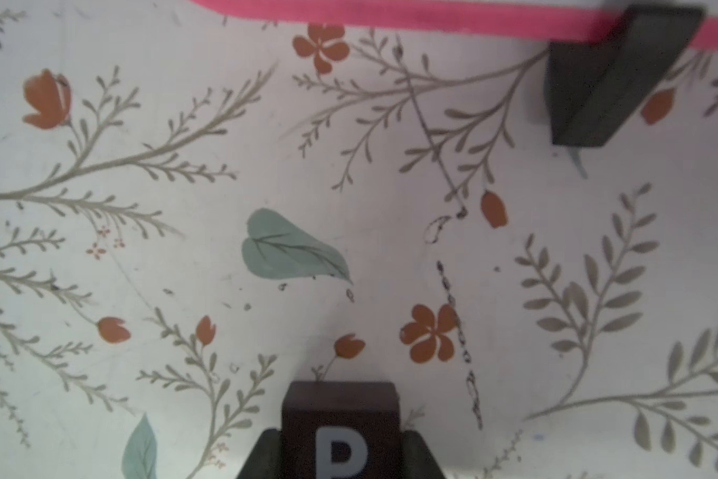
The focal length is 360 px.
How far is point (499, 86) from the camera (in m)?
0.097
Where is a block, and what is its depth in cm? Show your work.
Location: (340, 419)
Endpoints: (282, 451), (401, 453)
Apparent size = sqrt((401 - 282)**2 + (453 - 451)**2) = 119 px
Actual size ~ 2.9 cm
Depth = focal length * actual size / apparent size = 360 * 2.9 / 119 = 8.8 cm
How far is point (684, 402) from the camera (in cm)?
9.9
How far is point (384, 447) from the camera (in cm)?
8.8
